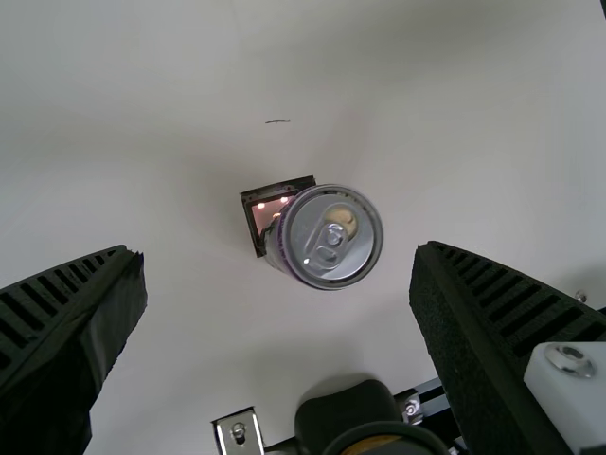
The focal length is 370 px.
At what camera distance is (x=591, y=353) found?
2.53 inches

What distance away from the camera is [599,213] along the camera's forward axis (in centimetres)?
40.4

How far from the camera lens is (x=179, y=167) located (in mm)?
326

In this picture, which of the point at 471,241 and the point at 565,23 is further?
the point at 565,23

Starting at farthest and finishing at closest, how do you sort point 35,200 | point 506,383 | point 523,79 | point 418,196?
point 523,79 > point 418,196 > point 35,200 > point 506,383

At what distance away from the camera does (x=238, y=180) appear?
0.34 metres

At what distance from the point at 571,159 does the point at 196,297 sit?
0.42 meters

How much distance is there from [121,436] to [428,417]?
0.919 ft

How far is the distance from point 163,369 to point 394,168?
0.28 meters

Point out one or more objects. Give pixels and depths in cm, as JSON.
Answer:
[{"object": "purple can", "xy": [340, 248], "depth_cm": 19.3}]

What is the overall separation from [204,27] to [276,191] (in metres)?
0.17

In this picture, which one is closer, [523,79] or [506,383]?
[506,383]

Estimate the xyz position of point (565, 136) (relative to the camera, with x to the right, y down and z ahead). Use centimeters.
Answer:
(28.9, -9.3, 40.2)

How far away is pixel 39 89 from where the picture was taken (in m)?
0.31

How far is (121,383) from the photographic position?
1.007ft

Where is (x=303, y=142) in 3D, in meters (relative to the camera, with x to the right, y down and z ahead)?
(0.000, -0.074, 0.348)

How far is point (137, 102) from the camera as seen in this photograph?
32.3 centimetres

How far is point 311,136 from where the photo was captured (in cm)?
35.0
